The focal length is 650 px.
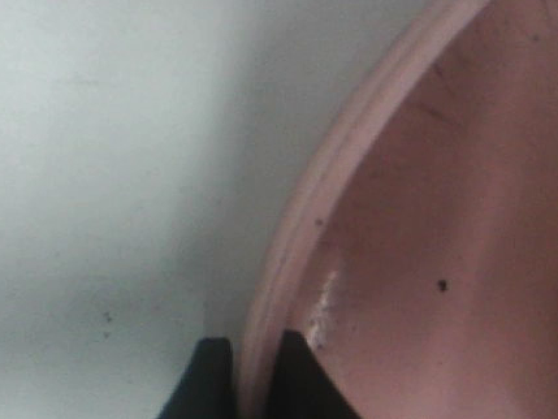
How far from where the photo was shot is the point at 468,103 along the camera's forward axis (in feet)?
0.387

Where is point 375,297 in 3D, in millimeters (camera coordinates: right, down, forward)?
(18, 17, 124)

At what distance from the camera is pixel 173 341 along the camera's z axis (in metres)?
0.116

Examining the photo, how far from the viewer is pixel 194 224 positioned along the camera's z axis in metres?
0.111

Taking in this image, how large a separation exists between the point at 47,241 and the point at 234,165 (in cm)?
3.4

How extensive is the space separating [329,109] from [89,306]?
5.3cm

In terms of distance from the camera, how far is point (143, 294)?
112 mm

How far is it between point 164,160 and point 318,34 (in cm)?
3.2

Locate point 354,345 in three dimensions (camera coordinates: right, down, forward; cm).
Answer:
(1.4, 2.6, 12.6)

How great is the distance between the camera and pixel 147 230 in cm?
10.9

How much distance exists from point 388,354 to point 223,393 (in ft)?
0.151

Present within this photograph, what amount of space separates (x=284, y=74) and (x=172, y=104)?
0.019 m

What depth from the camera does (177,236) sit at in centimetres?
11.1

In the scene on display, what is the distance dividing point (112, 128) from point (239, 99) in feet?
0.069

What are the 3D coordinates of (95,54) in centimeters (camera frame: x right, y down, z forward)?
(-2.8, -2.4, 9.9)

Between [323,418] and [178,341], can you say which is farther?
[178,341]

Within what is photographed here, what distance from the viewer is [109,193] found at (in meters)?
0.106

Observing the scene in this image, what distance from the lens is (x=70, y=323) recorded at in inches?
4.35

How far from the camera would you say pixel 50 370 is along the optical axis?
11.2cm

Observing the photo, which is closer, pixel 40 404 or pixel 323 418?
pixel 323 418
